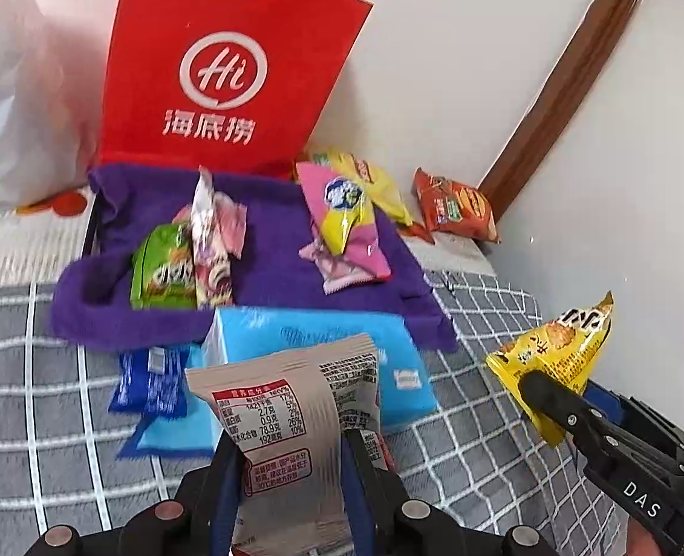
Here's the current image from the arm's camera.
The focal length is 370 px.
Query: In this image, which is closer: the silver snack packet at 290,415 or the green packet at 164,276?
A. the green packet
B. the silver snack packet
Result: B
Query: Can you see whether the pink-yellow packet at 342,222 or the pink-white packet at 210,240 is farther from the camera?
A. the pink-yellow packet
B. the pink-white packet
Result: A
Query: Need the closer of the red paper bag at 224,65 and the purple tray at 272,227 to the camera.
A. the purple tray
B. the red paper bag
Result: B
Query: Estimate how far the red paper bag at 224,65 lies from the green packet at 164,276 in the physical scene.
A. 0.217 m
B. 0.110 m
C. 0.155 m
Result: A
Query: Please give distance of the surface at 216,322 from the surface at 138,202.
A. 0.206 m
B. 0.615 m
C. 0.356 m
D. 0.119 m
Result: A
